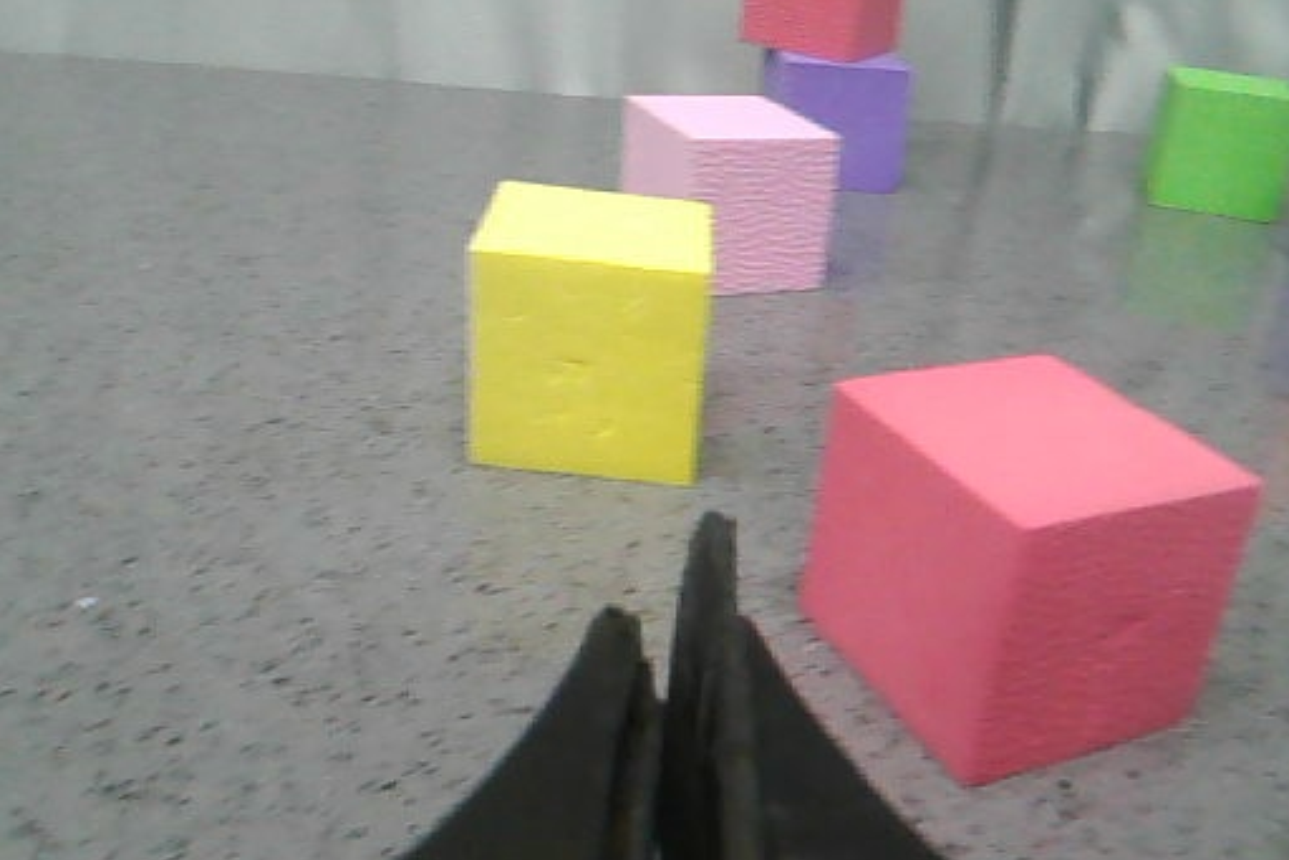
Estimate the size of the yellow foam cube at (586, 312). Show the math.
True size ≈ 8.0 cm
Opposite edges: (572, 471), (598, 193)
Size in pixels = √((598 - 572)² + (471 - 193)²) = 279 px
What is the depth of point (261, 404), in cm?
34.7
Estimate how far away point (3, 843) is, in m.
0.203
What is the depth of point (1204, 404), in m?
0.416
